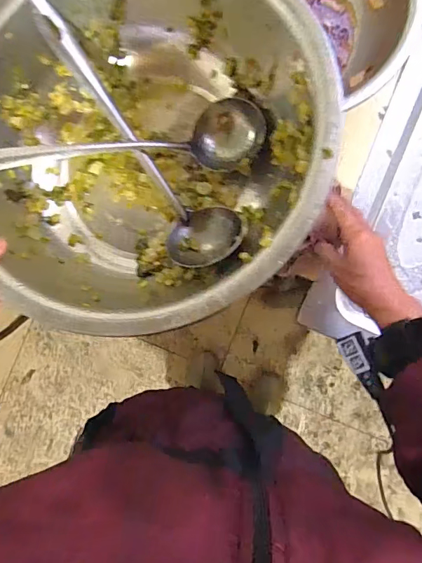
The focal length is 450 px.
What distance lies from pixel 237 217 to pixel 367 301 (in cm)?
16.6

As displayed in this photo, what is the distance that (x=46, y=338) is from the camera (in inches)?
55.21

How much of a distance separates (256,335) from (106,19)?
3.550 feet

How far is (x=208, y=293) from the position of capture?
1.047ft

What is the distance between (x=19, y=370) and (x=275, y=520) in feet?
4.378

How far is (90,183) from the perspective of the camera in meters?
0.446

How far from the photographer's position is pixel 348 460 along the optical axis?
133.3 centimetres

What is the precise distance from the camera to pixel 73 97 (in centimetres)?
44.9

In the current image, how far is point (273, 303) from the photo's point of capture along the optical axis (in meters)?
1.392

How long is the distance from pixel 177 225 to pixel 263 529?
0.274m

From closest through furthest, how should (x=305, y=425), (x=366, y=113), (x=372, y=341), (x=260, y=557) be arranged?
(x=260, y=557)
(x=372, y=341)
(x=366, y=113)
(x=305, y=425)

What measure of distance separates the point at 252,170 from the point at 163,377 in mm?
1076

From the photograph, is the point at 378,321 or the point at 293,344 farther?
the point at 293,344

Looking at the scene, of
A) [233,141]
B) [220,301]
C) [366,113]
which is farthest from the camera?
[366,113]

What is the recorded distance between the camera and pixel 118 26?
1.401 feet

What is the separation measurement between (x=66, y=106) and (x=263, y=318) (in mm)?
1032

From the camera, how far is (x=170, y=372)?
1.399 meters

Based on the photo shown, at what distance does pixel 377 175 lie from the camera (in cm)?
60.2

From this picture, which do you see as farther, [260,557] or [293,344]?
[293,344]

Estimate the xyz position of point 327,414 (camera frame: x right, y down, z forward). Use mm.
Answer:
(357, 409, 1368)

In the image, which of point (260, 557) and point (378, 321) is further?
point (378, 321)

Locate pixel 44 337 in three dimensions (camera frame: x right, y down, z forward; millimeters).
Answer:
(-526, 176, 1400)

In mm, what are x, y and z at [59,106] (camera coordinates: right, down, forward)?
(-152, -176, 446)
